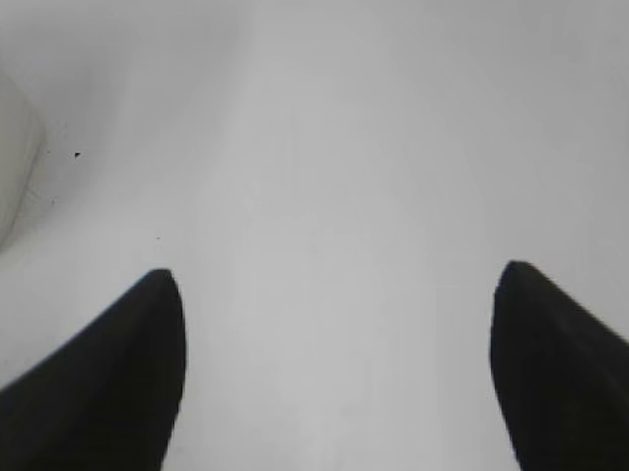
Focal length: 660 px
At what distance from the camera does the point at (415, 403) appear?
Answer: 34.0 cm
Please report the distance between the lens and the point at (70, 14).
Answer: 50.4 cm
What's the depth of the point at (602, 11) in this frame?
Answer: 46.9 cm
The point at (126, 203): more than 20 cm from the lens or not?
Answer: Yes
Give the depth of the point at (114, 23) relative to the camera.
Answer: 49.6 cm
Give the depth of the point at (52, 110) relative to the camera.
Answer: 45.5 cm
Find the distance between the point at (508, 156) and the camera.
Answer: 41.1 cm
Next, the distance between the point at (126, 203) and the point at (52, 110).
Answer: 9.9 cm
